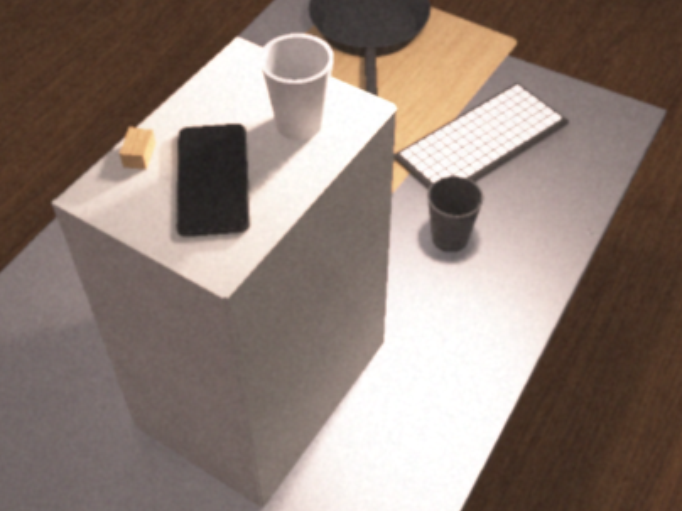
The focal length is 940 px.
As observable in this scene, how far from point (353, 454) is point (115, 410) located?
1.124ft

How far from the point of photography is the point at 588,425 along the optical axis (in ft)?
7.310

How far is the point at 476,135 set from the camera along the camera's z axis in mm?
1645

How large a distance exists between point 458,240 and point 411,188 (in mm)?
161

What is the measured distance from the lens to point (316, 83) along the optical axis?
933 mm

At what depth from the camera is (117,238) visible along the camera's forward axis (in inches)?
36.18

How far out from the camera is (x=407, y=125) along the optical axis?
1686 millimetres

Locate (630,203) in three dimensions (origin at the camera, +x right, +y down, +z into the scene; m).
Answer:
(0.818, -0.149, 2.654)

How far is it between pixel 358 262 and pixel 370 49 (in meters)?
0.718

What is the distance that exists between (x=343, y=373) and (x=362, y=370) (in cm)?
7.6

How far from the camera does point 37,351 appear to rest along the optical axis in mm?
1399

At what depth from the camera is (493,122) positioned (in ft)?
5.462

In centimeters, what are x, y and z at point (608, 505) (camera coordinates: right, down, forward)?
(59.4, 55.3, 210.8)

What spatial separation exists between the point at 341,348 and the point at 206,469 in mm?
247

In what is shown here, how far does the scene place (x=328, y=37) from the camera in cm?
177.5

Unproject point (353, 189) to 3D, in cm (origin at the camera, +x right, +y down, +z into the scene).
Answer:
(1.4, -7.2, 102.7)

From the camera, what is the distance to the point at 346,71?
5.831 ft

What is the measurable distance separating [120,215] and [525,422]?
1517mm
